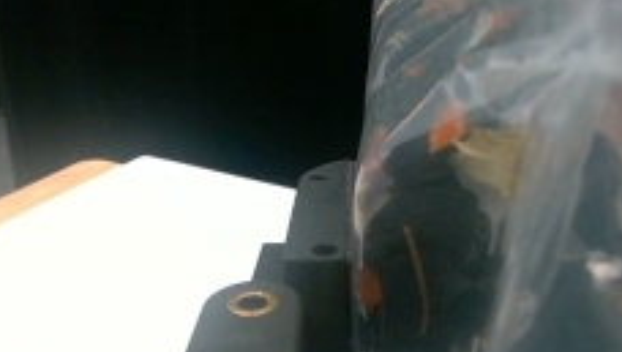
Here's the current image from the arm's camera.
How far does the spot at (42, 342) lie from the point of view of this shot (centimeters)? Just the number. 39.4
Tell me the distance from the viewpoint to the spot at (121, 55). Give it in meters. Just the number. 1.397
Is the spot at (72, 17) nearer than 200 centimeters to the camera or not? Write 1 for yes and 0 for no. 1
